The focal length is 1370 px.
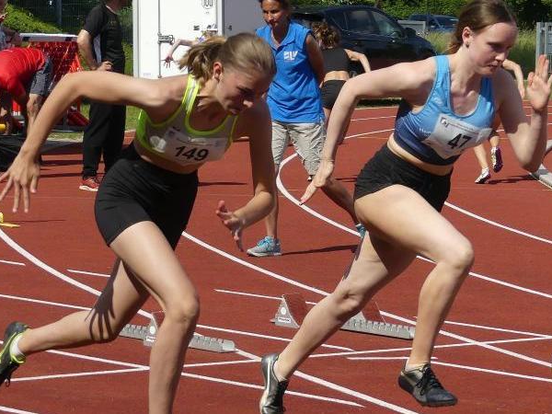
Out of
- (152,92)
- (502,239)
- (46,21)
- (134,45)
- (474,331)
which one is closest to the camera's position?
(152,92)

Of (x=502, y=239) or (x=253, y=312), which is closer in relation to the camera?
(x=253, y=312)

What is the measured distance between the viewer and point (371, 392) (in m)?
6.84

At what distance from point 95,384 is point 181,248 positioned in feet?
14.7

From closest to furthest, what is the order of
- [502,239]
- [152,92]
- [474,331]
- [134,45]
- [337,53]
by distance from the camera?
[152,92] → [474,331] → [502,239] → [337,53] → [134,45]

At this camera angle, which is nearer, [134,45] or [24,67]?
[24,67]

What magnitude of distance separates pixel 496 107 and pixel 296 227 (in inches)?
251

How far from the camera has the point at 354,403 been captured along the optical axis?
6613 mm

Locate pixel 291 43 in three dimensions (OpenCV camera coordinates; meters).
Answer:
(0.12, -1.34, 11.24)

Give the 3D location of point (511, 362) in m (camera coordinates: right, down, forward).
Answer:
(1.31, 0.87, 7.59)

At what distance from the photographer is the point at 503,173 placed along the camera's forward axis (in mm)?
16759

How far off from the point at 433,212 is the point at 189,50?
1297mm

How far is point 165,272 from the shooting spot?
5.31 meters

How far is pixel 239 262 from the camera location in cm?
1068

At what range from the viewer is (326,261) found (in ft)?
35.5

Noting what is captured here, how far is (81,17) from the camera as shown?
122 ft

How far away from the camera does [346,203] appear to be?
10723 millimetres

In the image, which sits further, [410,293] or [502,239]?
[502,239]

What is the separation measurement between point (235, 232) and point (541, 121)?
5.10ft

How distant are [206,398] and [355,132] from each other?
15.9 metres

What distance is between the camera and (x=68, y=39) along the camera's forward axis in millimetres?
21941

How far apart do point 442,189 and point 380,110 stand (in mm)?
20478

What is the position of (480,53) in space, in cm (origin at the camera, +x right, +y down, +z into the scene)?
(90, -67, 599)
